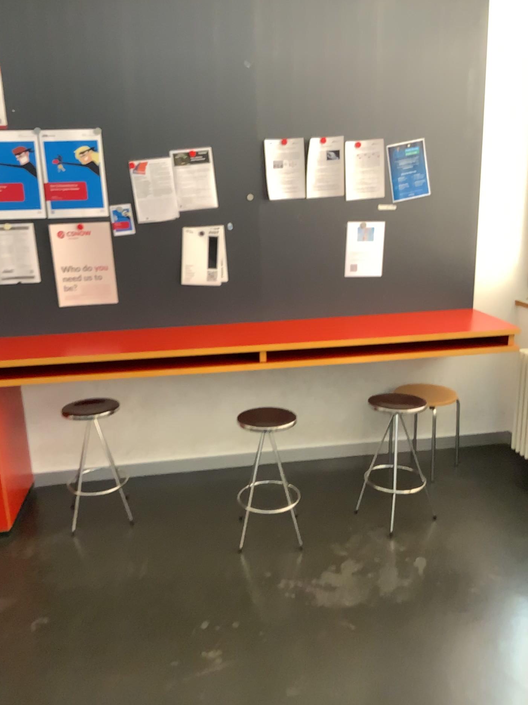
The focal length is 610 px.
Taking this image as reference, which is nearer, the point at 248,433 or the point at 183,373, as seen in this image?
the point at 183,373

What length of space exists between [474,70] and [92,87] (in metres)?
2.00

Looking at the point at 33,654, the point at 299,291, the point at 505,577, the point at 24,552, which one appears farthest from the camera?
the point at 299,291

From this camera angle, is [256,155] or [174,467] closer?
[256,155]

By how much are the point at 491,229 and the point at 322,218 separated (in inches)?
40.9

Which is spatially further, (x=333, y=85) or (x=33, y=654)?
(x=333, y=85)

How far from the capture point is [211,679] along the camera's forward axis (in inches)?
81.0

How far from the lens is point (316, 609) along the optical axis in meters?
2.38

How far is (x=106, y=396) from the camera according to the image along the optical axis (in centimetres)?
346

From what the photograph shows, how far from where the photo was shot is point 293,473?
3518 mm

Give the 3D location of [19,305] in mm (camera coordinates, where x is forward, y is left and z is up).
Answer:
(3183, 1291, 245)

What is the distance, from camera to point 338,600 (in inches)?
95.5

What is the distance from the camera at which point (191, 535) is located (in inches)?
115

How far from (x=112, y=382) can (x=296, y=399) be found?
1081mm

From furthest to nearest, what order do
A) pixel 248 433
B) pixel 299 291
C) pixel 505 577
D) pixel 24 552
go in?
pixel 248 433 > pixel 299 291 > pixel 24 552 > pixel 505 577

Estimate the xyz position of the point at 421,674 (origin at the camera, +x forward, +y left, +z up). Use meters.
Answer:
(2.05, -0.53, -1.08)

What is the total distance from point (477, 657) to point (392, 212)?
221 cm

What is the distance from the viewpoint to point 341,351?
3.01 metres

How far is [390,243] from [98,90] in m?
1.72

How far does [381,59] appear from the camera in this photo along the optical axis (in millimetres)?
3147

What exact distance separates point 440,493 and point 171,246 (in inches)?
77.1

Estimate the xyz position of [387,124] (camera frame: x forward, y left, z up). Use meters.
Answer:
(3.23, -0.66, 1.22)

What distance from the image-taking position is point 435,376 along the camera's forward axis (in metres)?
3.77
